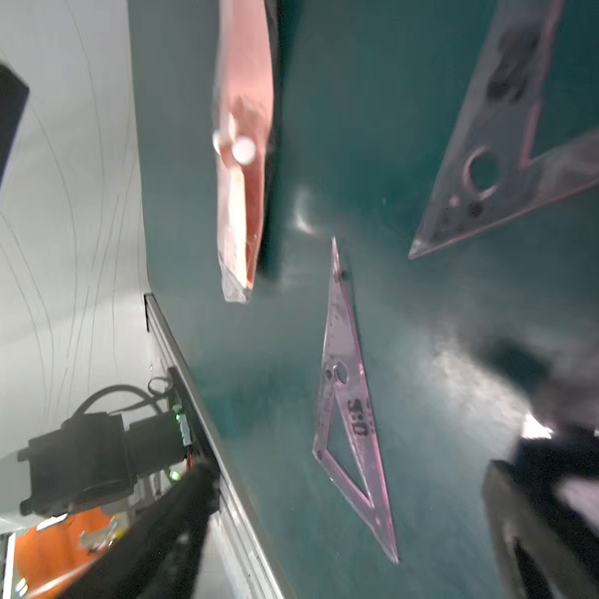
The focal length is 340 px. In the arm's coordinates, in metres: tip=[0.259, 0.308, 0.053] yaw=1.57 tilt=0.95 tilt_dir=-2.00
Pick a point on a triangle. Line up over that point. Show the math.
Triangle: at (345, 415)
Where the gripper would land: (434, 435)
Offset right in the image ≈ -0.051 m
Offset up in the image ≈ -0.012 m, after correcting for the viewing angle (in raw pixels, the point is above the landing spot)
Image right, in the arm's axes = (cos(yaw), sin(yaw)) = (cos(1.57), sin(1.57)) = (0.001, 1.000)
Image up, in the arm's axes = (-sin(yaw), cos(yaw)) = (-1.000, 0.001)
Move = offset right * image right + offset up * image up = -0.051 * (0.001, 1.000) + (-0.012) * (-1.000, 0.001) = (0.012, -0.051) m
Target = tip + move = (0.259, 0.308) + (0.012, -0.051) = (0.271, 0.257) m
Distance to move = sqrt(0.012^2 + (-0.051)^2) = 0.052 m
Already lined up (within 0.02 m)? 0.052 >= 0.02, so no
